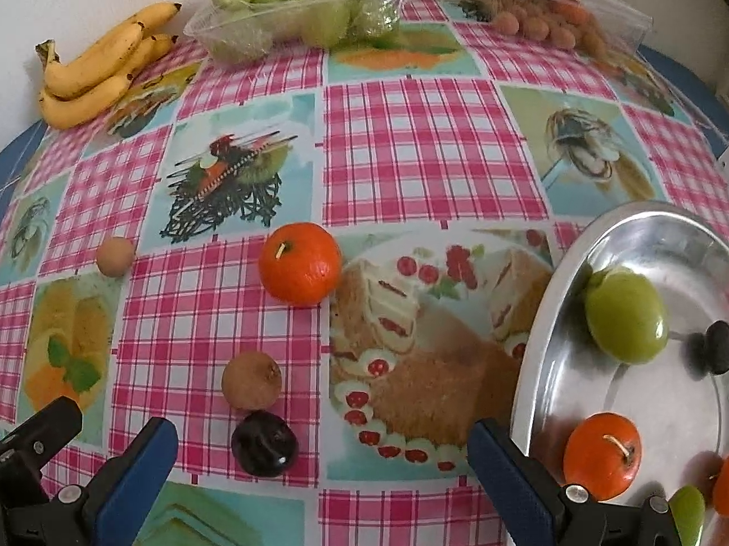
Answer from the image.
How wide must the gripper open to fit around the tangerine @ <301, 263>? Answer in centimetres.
The tangerine @ <301, 263>: about 3.6 centimetres.
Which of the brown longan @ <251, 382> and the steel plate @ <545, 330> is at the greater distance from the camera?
The brown longan is deeper.
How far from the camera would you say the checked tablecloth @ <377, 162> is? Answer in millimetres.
The depth is 182 millimetres.
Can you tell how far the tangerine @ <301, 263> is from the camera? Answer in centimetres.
14.0 centimetres.
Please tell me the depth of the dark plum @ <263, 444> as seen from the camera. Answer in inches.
Looks like 5.1 inches.
